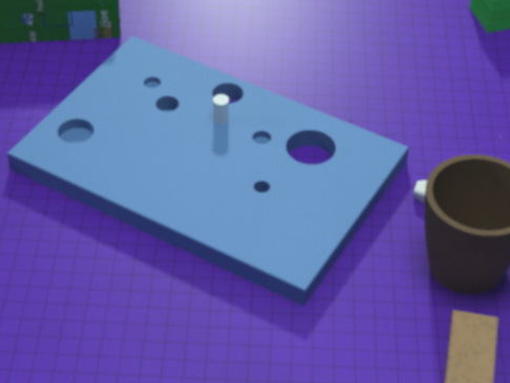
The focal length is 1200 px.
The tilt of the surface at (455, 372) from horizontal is 0 degrees.
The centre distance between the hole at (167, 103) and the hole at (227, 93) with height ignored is 32 mm.
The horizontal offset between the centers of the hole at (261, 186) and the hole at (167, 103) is 76 mm.
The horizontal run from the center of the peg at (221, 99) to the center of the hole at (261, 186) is 51 mm.
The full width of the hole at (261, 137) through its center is 9 mm.
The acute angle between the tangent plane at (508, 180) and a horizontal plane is 86 degrees.
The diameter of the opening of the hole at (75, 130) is 18 mm.
